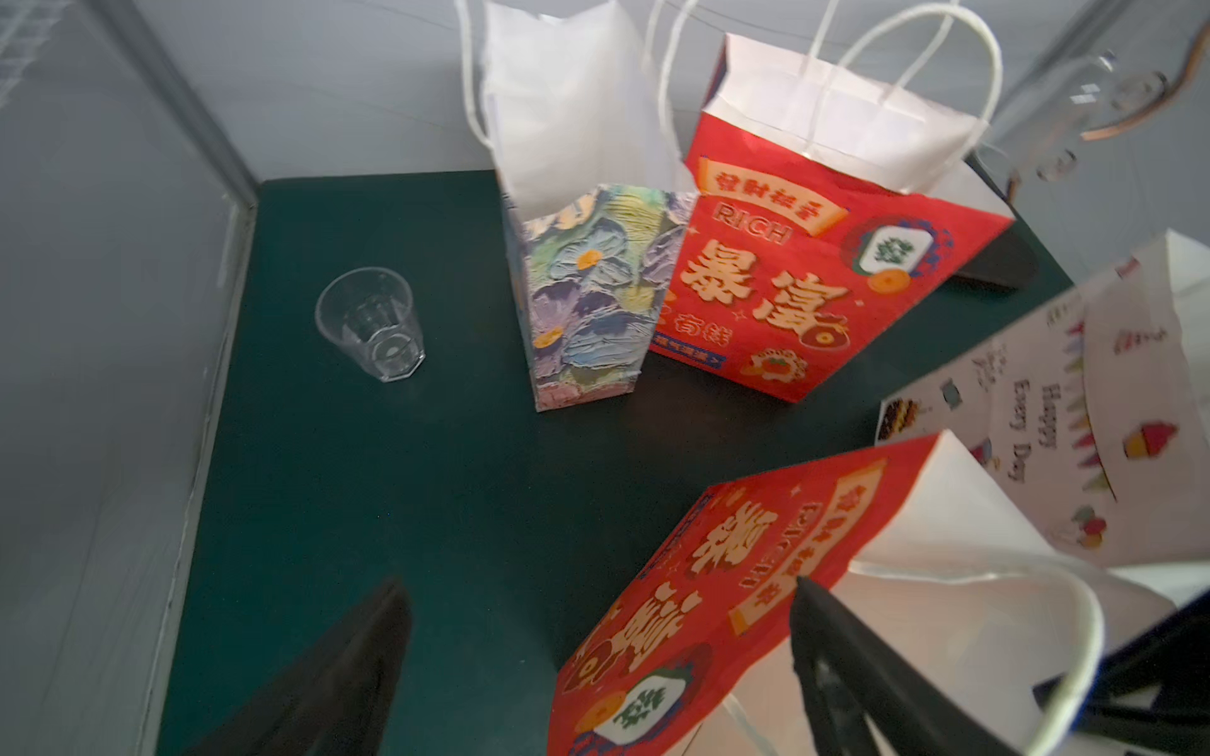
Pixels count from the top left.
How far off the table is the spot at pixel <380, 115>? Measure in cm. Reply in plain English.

Relative to the table, the height of the spot at pixel <380, 115> is 7.3 cm.

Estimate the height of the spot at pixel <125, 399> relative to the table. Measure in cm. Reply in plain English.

Relative to the table, the height of the spot at pixel <125, 399> is 5.0 cm.

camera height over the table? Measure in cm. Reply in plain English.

The lens's height over the table is 43.0 cm.

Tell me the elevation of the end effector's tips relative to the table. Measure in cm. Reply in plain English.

The fingertips are 32.2 cm off the table.

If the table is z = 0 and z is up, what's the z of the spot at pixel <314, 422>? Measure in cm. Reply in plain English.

Relative to the table, the height of the spot at pixel <314, 422> is 0.0 cm.

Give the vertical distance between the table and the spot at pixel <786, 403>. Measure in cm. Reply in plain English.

Relative to the table, the height of the spot at pixel <786, 403> is 0.0 cm.

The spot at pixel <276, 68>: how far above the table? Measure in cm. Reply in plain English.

Measured up from the table, the spot at pixel <276, 68> is at 12.7 cm.

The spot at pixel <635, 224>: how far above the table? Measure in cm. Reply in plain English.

The spot at pixel <635, 224> is 23.7 cm above the table.

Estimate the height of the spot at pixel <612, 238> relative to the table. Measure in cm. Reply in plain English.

Relative to the table, the height of the spot at pixel <612, 238> is 22.4 cm.

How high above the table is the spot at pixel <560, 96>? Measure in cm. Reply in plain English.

Relative to the table, the height of the spot at pixel <560, 96> is 20.3 cm.

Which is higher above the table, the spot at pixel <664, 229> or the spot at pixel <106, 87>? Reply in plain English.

Of the spot at pixel <664, 229> and the spot at pixel <106, 87>, the spot at pixel <664, 229> is higher.

